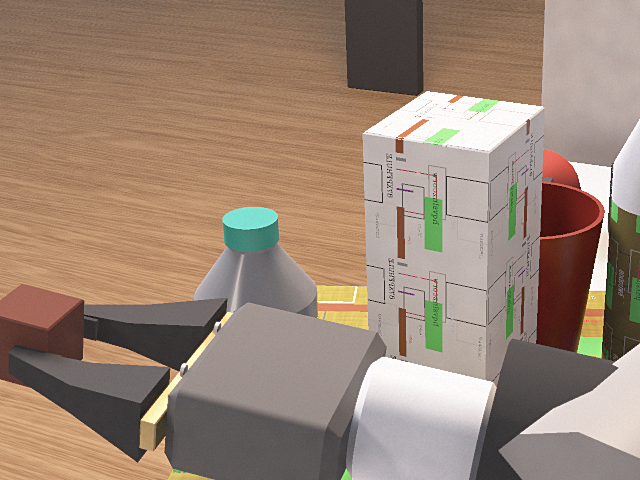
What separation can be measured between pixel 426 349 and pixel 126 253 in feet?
7.83

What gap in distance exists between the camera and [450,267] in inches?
24.93

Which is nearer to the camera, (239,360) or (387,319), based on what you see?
(239,360)

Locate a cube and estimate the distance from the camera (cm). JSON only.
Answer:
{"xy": [40, 325], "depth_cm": 44.7}

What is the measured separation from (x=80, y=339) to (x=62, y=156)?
324.5 cm

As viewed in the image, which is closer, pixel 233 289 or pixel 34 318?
pixel 34 318

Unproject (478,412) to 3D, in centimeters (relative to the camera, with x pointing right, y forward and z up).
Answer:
(5.4, 41.1, -5.9)

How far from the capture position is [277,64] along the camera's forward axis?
441.6cm

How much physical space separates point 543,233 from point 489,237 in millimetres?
175

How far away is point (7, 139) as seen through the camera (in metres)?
3.79

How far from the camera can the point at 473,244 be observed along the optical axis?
0.62m

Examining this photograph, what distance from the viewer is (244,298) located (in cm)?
64.2

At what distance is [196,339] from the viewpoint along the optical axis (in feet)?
1.53

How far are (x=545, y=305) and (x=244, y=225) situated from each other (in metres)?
0.20

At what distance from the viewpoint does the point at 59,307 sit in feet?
1.51

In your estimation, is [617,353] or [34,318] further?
[617,353]

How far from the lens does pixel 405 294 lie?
2.149 ft

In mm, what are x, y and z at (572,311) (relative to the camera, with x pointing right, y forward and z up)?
(153, 732, -43)
